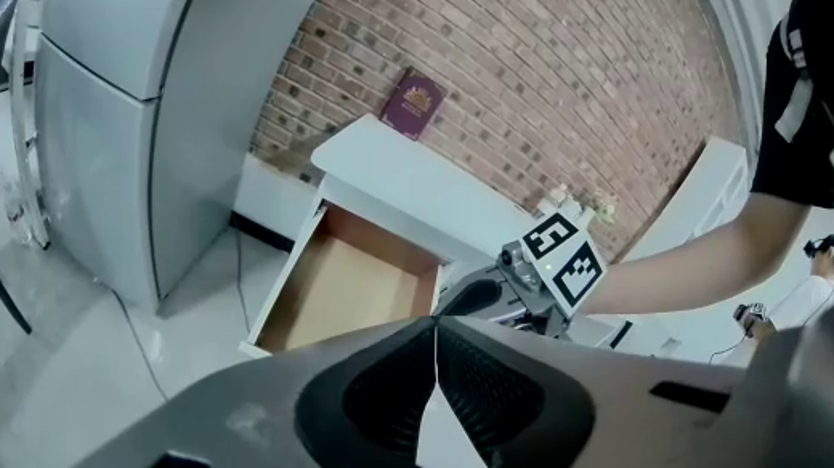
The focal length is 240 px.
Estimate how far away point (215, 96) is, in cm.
43.7
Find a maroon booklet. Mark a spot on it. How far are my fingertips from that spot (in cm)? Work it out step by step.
Where the fingertips would meet: at (448, 311), depth ≈ 11.0 cm
Maroon booklet: at (416, 98), depth ≈ 80.7 cm
Ahead = object depth - fingertip depth = 80.7 - 11.0 = 69.7 cm
Right of the fingertips ≈ -6.2 cm
Down from the fingertips ≈ -41.0 cm
Distance = sqrt(ahead^2 + right^2 + down^2) = sqrt(69.7^2 + (-6.2)^2 + (-41.0)^2) = 81.1 cm
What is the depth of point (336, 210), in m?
0.479
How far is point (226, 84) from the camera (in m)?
0.453
